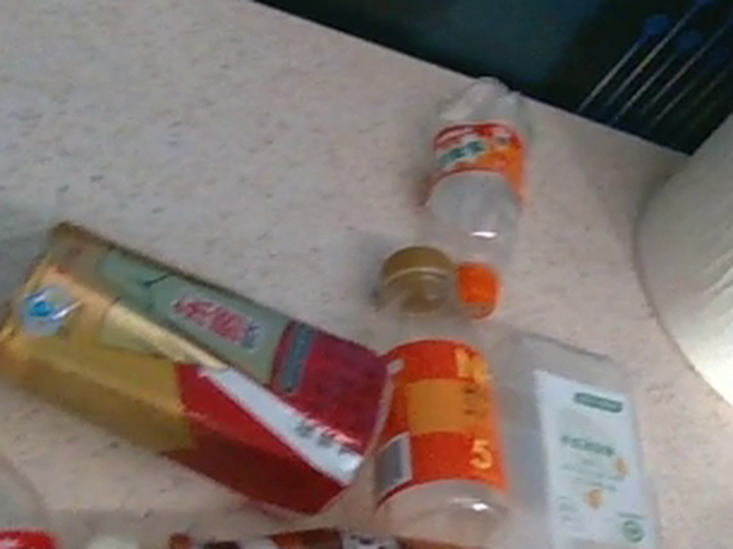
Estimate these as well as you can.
Operator: Which one is deeper in the image, the point at (111, 384) or the point at (22, 104)?
Robot: That would be the point at (22, 104).
Operator: When you look at this picture and think about how far things are from the camera, which would you say is nearer, the point at (298, 375) or the point at (674, 367)?
Robot: The point at (298, 375).
Operator: Is the point at (353, 15) in excess of 0.9 metres from the lens? Answer yes or no.
Robot: no
Operator: Estimate the distance from the camera to the point at (92, 298). Roughly is fine.
Robot: Close to 0.35 metres.
Operator: What distance separates the point at (188, 281) from the camera? Roughly is fine.
Robot: Somewhere near 0.37 metres.
Operator: Estimate, in the real 3D scene, the distance from the point at (353, 15) to the point at (188, 281). Roughly is fine.
Robot: Around 0.32 metres, point to point.
